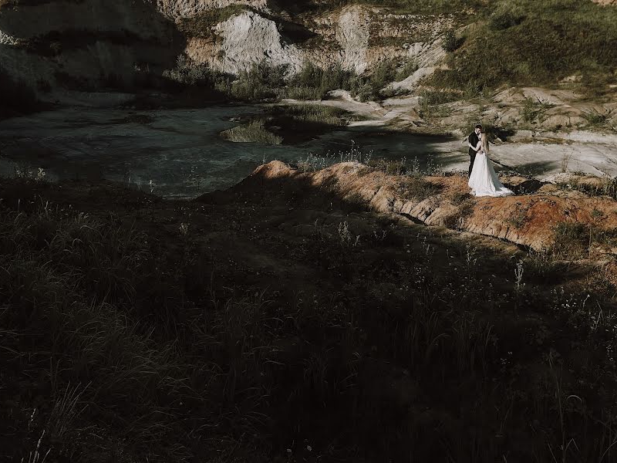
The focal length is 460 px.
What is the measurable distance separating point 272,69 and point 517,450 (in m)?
41.1

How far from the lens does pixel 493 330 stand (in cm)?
525

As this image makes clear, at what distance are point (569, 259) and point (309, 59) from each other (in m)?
38.7

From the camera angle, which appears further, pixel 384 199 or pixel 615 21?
pixel 615 21

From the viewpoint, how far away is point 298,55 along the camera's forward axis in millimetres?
42926

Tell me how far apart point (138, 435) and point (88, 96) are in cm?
3448

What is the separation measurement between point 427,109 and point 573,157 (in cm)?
1091

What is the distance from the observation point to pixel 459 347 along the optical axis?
488 centimetres

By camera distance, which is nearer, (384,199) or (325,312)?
(325,312)

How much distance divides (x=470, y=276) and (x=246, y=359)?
3.72m

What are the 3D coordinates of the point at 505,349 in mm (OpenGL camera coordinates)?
(2196, -1310, -5053)

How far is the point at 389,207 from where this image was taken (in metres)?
11.7

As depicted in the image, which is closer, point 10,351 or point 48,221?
point 10,351

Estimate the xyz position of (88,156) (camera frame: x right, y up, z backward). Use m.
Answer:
(-9.20, 3.15, -19.54)

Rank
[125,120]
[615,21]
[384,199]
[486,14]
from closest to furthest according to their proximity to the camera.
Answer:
[384,199] → [125,120] → [615,21] → [486,14]

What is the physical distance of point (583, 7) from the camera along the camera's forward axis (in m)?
35.7

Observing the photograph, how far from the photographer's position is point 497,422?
161 inches

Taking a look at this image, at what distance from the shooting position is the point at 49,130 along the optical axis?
22.9 meters

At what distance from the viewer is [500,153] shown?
65.5 ft

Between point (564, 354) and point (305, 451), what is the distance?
306cm

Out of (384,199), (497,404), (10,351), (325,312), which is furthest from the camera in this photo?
(384,199)

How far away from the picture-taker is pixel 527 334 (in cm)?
523

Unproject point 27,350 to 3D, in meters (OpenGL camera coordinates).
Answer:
(-2.10, -0.89, -3.51)
